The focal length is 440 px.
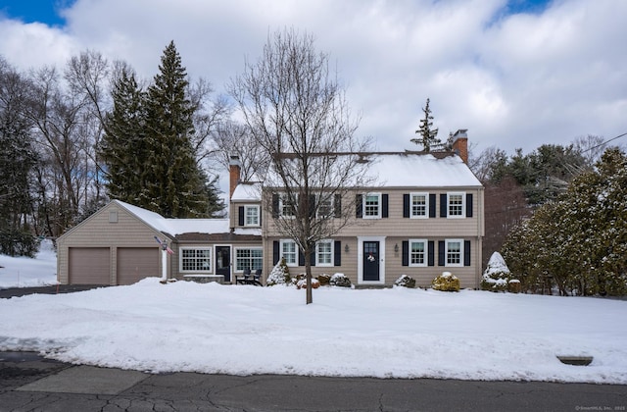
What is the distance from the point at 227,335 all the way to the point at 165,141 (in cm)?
2839

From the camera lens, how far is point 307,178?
12570 millimetres

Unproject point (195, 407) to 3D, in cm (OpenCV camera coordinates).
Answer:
(-141, 241, 521)

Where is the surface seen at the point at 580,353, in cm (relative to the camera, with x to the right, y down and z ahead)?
(441, 244, 721)

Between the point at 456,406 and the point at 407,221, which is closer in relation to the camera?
the point at 456,406

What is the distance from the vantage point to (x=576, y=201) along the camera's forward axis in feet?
55.0

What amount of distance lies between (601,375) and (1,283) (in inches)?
956

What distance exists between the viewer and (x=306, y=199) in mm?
12672

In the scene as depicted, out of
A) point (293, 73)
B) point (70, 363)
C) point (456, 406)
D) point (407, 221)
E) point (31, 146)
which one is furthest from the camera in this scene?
point (31, 146)

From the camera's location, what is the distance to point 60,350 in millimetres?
7809

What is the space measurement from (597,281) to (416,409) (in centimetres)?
1349

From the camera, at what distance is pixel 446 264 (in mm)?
21828

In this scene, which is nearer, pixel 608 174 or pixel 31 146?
pixel 608 174

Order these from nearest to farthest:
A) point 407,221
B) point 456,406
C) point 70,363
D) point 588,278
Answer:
point 456,406 < point 70,363 < point 588,278 < point 407,221

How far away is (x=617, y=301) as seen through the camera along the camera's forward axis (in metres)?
14.7

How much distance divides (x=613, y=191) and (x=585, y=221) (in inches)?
57.7

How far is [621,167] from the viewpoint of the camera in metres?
15.7

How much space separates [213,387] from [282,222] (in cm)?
803

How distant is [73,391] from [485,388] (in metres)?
5.50

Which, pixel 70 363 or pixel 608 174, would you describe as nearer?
pixel 70 363

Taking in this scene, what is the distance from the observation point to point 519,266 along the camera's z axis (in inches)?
795

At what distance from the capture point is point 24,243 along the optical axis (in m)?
30.2

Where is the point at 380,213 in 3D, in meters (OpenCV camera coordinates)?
(3.37, 0.37, 21.94)
